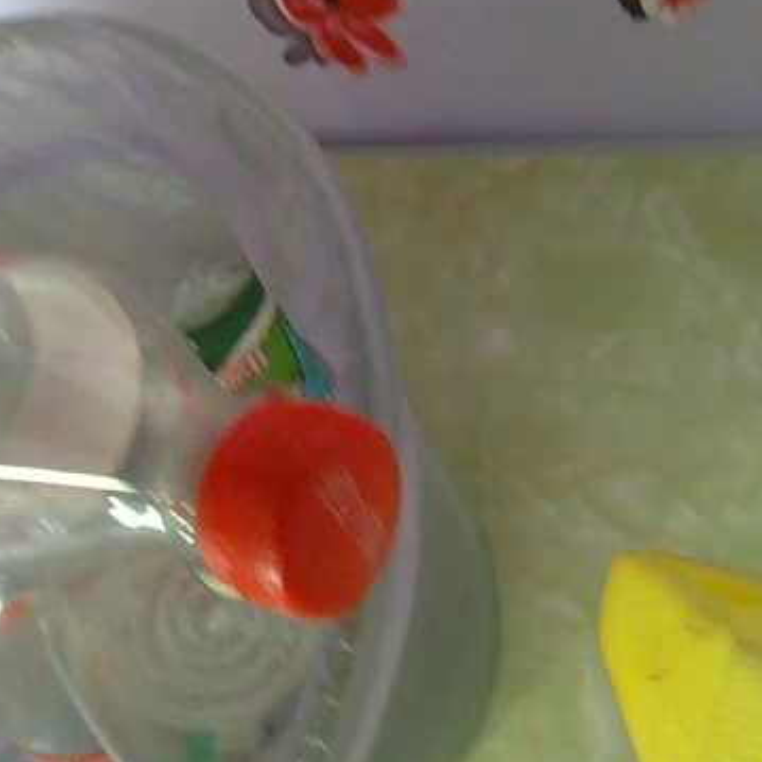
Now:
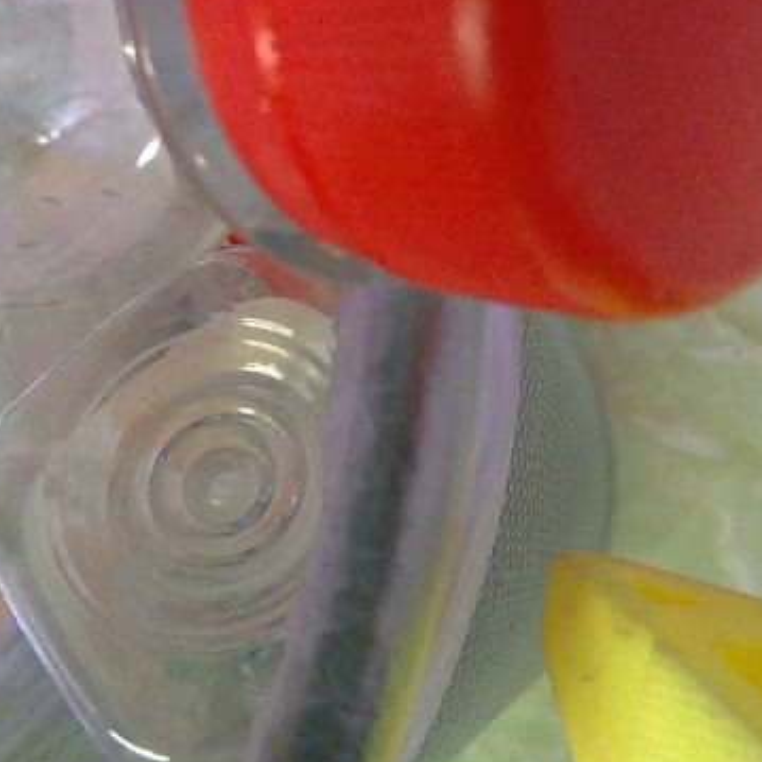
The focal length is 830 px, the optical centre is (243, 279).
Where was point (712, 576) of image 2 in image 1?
[576, 720]
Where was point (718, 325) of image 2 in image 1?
[584, 510]
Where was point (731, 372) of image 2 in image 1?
[592, 549]
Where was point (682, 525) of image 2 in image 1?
[553, 676]
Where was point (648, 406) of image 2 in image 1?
[529, 574]
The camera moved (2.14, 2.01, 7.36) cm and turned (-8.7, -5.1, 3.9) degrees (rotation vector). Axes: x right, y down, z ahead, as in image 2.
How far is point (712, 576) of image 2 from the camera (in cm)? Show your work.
Same point in image 1: (576, 720)
Lens distortion: small
Without the rotation = (576, 720) rotated by (8.7, 5.1, -3.9) degrees = (665, 559)
Disparity in x = 665 − 712 = -47 px
Pixels from centre = 665 − 243 = 422 px
Depth = (focal length × move right − pixels from centre × move ahead) / disparity = (830 × 2.14 − 422 × 7.36) / (-47) = (1776.2 − 3105.92) / (-47) = -1329.72 / (-47) = 28.3 cm
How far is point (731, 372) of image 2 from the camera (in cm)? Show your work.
Same point in image 1: (592, 549)
Lens distortion: small
Without the rotation = (592, 549) rotated by (8.7, 5.1, -3.9) degrees = (682, 397)
Disparity in x = 682 − 731 = -49 px
Pixels from centre = 682 − 243 = 439 px
Depth = (focal length × move right − pixels from centre × move ahead) / disparity = (830 × 2.14 − 439 × 7.36) / (-49) = (1776.2 − 3231.04) / (-49) = -1454.84 / (-49) = 29.7 cm
